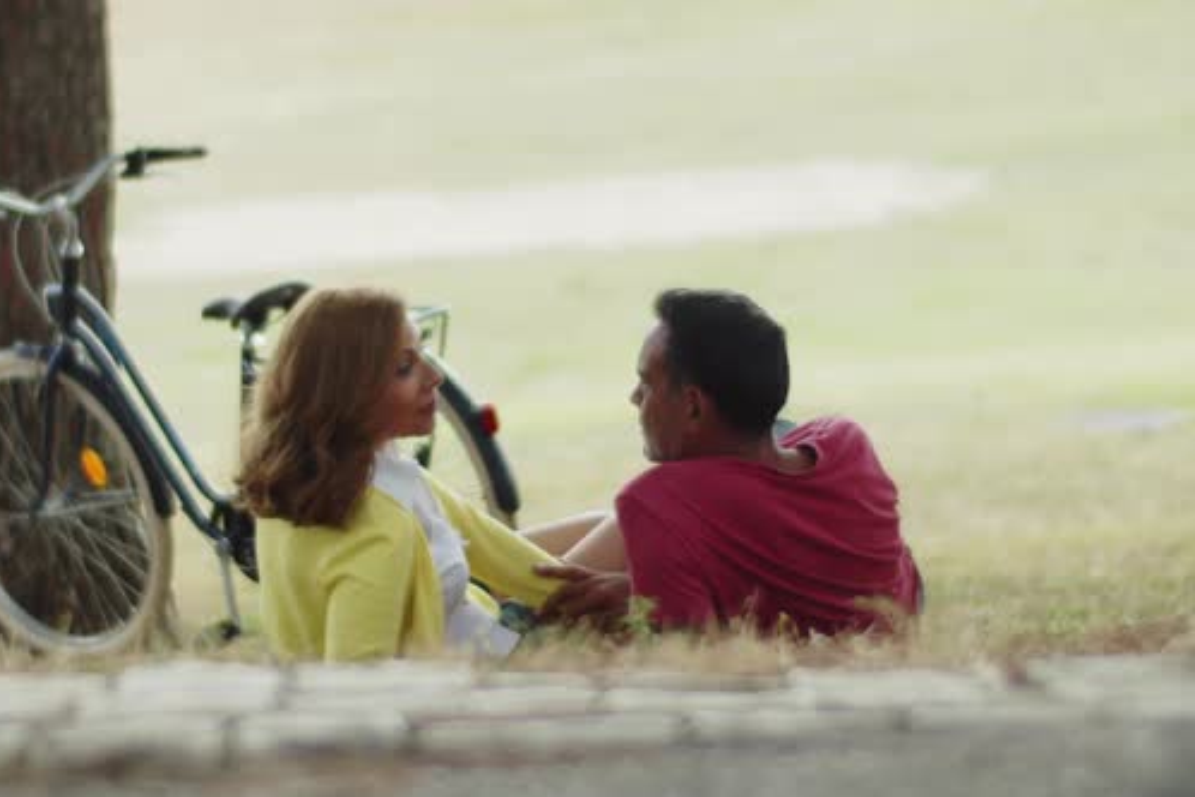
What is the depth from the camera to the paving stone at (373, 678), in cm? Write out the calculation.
Edge pixels: (295, 678), (472, 673)
Actual size parallel to the image plane ≈ 25.7 cm
Size in pixels = √((472 − 295)² + (678 − 673)²) = 177 px
Focal length ≈ 4690 px
Distance from the camera = focal length × actual size ÷ size in pixels = 4690 × 25.7 ÷ 177 = 681.0 cm
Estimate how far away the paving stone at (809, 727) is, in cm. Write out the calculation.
Edge pixels: (687, 726), (906, 722)
Actual size parallel to the image plane ≈ 28.5 cm
Size in pixels = √((906 − 687)² + (726 − 722)²) = 219 px
Distance from the camera = focal length × actual size ÷ size in pixels = 4690 × 28.5 ÷ 219 = 610.3 cm
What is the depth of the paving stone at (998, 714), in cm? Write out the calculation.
Edge pixels: (908, 717), (1087, 711)
Actual size parallel to the image plane ≈ 23.1 cm
Size in pixels = √((1087 − 908)² + (717 − 711)²) = 179 px
Distance from the camera = focal length × actual size ÷ size in pixels = 4690 × 23.1 ÷ 179 = 605.2 cm
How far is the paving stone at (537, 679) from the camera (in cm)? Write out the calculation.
Edge pixels: (478, 679), (595, 680)
Actual size parallel to the image plane ≈ 16.8 cm
Size in pixels = √((595 − 478)² + (680 − 679)²) = 117 px
Distance from the camera = focal length × actual size ÷ size in pixels = 4690 × 16.8 ÷ 117 = 673.4 cm
